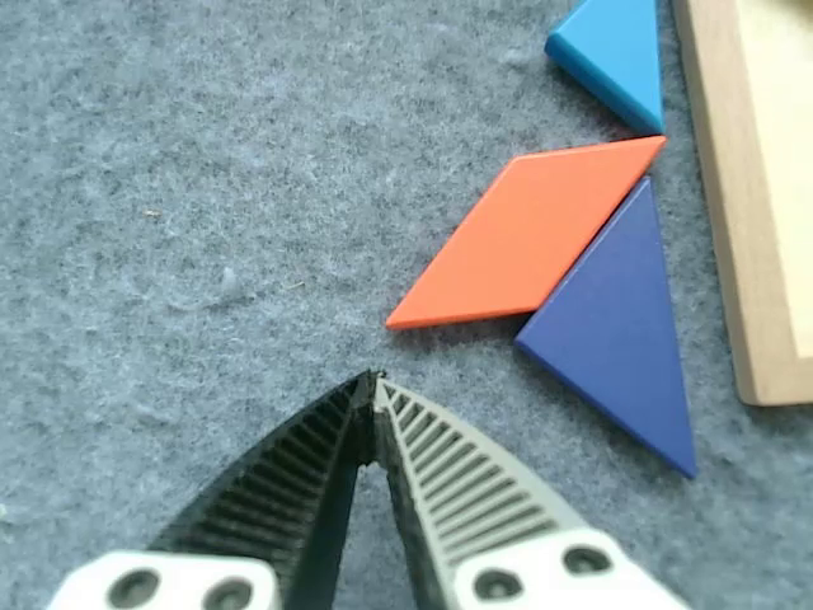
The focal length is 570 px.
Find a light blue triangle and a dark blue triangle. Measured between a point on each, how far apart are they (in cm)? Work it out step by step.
Light blue triangle: pixel (616, 51), depth ~ 12.8 cm
Dark blue triangle: pixel (616, 331), depth ~ 12.2 cm
Difference in the image plane ~ 6.2 cm
Depth difference = 12.8 - 12.2 = 0.6 cm
Total distance = sqrt(difference in the image plane**2 + depth difference**2) = sqrt(6.2**2 + 0.6**2) = 6.2 cm
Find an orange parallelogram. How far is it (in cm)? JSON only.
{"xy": [527, 237], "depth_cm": 12.6}
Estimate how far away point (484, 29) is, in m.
0.142
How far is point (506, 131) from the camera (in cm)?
13.9
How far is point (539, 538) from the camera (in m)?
0.078
